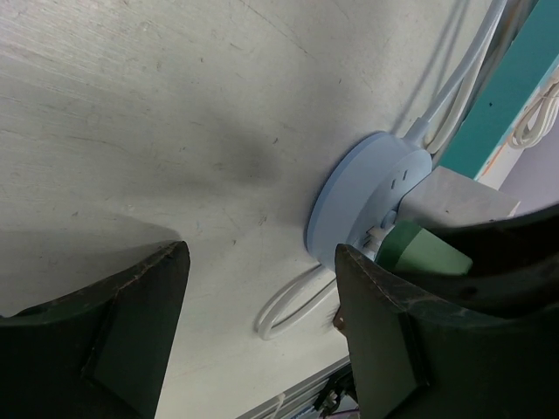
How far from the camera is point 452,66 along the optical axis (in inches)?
9.70

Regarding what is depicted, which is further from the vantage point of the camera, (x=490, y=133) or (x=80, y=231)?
(x=490, y=133)

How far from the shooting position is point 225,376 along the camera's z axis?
251 millimetres

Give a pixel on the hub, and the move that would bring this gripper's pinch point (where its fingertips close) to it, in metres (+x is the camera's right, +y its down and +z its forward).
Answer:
(367, 196), offset (0.059, -0.026, 0.045)

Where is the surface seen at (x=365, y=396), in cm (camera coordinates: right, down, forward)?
(2.7, 5.5, 10.1)

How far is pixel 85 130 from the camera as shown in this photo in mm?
100

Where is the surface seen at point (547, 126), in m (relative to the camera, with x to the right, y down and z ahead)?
(0.356, -0.113, 0.440)

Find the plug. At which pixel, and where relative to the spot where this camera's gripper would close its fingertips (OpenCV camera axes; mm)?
[419, 253], offset (87, 6, 42)

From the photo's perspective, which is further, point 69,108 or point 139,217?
point 139,217

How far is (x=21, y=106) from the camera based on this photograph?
87 mm

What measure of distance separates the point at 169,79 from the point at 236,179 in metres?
0.055

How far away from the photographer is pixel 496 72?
252 millimetres

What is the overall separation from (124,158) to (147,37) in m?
0.038

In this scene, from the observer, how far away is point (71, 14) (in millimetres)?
85

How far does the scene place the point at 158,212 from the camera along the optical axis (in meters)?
0.134

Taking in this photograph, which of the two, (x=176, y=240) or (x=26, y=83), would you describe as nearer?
(x=26, y=83)

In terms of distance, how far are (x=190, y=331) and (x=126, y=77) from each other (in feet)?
0.458

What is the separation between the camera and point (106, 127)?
10.5 centimetres

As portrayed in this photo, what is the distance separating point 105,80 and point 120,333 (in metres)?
0.070
